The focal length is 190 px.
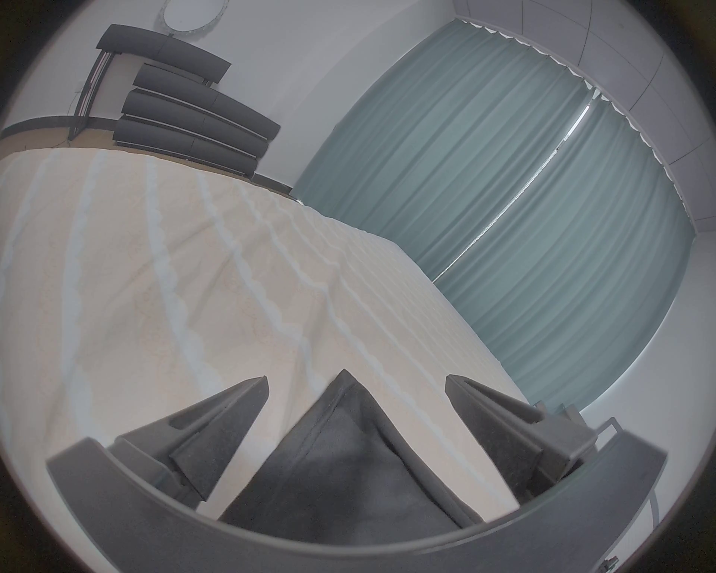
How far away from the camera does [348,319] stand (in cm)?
24.1

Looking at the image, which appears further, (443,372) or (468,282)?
(468,282)

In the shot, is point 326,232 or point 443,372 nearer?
point 443,372

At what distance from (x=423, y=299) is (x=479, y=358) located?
0.293m

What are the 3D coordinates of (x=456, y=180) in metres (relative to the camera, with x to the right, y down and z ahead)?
(0.713, -0.770, 1.206)

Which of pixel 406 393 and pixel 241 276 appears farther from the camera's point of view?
pixel 406 393

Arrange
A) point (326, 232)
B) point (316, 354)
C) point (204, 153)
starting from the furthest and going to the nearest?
point (204, 153) → point (326, 232) → point (316, 354)

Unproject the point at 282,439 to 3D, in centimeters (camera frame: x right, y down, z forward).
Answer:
(-4.7, 9.6, 9.6)

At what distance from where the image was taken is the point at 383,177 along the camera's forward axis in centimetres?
147.5

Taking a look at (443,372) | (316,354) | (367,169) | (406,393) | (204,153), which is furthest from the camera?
(367,169)

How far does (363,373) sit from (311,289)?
0.377 feet

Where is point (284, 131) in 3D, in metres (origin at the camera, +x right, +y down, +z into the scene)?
(-0.638, -1.343, 1.337)

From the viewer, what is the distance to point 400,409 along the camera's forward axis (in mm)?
183

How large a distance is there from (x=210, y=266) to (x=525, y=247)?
5.050 ft

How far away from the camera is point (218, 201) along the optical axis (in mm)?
221

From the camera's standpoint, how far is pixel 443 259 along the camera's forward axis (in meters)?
1.316

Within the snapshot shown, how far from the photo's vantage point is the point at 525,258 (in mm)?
1029

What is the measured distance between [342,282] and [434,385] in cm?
21.4

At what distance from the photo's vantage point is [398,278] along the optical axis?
0.559 meters

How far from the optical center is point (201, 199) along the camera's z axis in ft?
0.640

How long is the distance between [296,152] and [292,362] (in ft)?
6.705

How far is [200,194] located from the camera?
0.198 metres

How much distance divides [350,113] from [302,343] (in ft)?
7.197
